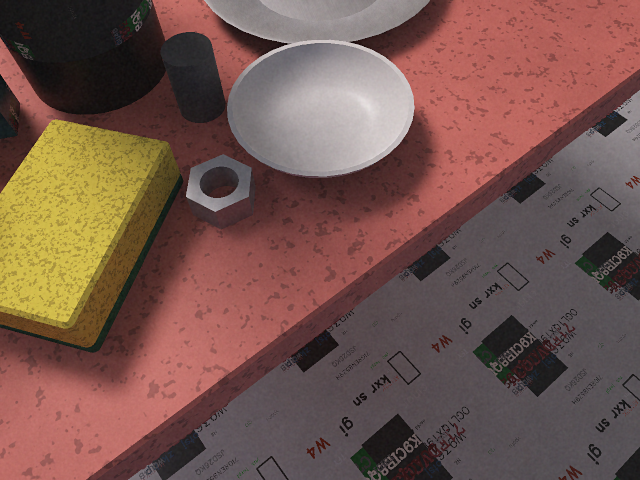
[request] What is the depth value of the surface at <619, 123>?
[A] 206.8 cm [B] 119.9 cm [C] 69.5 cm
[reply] B
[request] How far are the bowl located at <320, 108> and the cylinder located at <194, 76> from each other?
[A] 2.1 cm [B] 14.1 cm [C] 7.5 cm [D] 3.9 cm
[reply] C
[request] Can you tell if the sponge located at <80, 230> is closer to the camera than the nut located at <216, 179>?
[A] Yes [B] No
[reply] A
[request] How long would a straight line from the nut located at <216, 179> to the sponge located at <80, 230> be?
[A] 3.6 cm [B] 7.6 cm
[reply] B
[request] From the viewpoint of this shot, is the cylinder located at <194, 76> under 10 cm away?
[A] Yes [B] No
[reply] B
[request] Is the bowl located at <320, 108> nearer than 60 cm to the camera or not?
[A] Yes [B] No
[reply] A
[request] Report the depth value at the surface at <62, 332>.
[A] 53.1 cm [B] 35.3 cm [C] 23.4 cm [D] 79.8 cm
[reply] C
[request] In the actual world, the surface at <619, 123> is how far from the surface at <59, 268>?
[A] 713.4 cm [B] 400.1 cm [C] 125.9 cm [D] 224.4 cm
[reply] C
